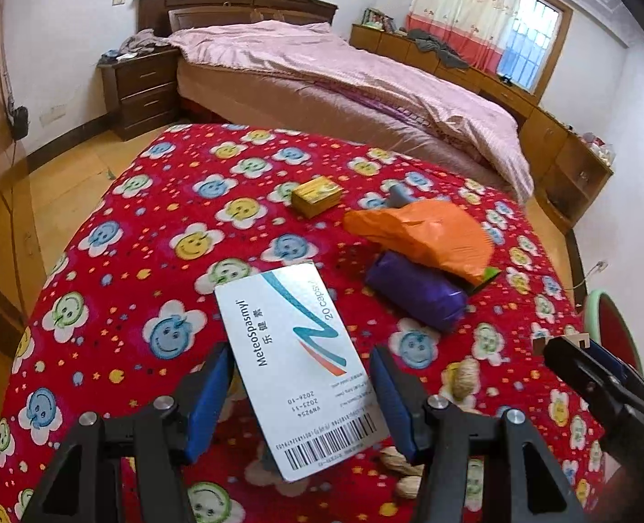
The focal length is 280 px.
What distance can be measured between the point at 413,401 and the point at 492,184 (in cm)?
88.9

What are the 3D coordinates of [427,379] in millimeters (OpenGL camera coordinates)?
(71, -76, -163)

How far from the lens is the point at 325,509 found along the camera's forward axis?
3.99 inches

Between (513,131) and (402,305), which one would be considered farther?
(513,131)

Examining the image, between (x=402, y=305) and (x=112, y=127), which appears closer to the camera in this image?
(x=402, y=305)

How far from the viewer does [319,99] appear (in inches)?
36.33

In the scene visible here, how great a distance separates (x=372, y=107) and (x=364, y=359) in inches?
37.31

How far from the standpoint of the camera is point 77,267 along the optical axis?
15.4 cm

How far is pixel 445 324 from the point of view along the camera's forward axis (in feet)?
0.591

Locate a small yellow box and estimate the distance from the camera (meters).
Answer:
[315,196], 0.234 meters

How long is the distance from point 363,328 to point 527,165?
938mm

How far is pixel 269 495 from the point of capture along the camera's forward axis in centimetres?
10.2

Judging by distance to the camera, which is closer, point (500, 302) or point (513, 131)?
point (500, 302)

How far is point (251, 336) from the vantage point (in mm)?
107

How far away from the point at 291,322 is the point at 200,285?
89 mm

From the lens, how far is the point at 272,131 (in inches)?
13.44

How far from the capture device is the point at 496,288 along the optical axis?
0.779 ft

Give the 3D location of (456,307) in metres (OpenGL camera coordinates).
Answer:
(0.094, -0.030, -0.176)

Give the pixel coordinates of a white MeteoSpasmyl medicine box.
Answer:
(296, 371)
